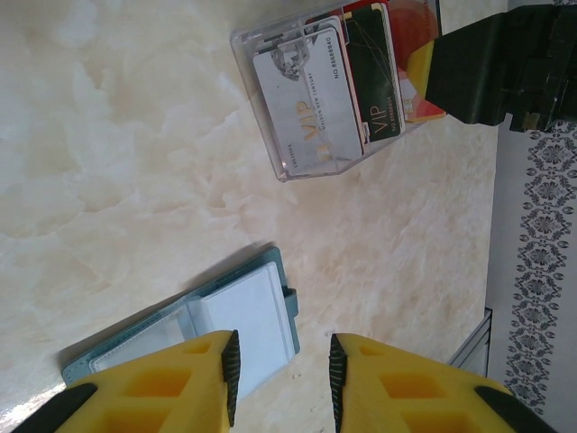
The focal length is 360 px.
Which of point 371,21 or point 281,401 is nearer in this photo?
point 371,21

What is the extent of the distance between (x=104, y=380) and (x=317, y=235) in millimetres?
259

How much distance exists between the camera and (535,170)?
582 mm

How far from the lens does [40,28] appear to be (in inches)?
6.36

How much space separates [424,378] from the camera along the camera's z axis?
0.225 feet

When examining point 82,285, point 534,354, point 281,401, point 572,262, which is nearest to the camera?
point 82,285

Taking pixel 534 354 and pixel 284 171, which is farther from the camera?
pixel 534 354

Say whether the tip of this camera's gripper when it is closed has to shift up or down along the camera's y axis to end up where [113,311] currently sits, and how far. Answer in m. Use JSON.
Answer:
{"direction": "down", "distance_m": 0.019}

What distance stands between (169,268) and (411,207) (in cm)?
30.2

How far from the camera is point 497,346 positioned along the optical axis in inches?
28.33

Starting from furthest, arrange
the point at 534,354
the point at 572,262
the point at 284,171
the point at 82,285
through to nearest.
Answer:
the point at 534,354
the point at 572,262
the point at 284,171
the point at 82,285

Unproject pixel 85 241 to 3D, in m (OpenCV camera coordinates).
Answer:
(-0.106, 0.012, 0.188)

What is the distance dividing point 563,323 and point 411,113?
0.587m

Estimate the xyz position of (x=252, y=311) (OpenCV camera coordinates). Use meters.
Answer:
(-0.021, 0.067, 0.257)

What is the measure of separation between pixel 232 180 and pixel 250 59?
3.25 inches

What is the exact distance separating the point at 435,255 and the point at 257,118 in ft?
1.145

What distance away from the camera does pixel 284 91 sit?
0.238 meters

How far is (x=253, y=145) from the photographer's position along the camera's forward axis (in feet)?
0.828

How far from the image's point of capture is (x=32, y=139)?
0.166 meters

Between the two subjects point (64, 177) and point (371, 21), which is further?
point (371, 21)

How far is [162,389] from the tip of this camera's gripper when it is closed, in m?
0.034

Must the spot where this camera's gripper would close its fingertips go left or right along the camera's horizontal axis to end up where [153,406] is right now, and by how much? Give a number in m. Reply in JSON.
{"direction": "left", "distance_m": 0.022}

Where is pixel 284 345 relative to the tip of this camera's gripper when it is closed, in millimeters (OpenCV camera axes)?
(1, 67, 191)

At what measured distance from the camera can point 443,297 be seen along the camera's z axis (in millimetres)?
530

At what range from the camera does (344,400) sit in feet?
0.252

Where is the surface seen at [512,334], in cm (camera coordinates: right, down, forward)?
(45.3, 22.6, 69.1)

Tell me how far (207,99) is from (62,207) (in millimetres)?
105
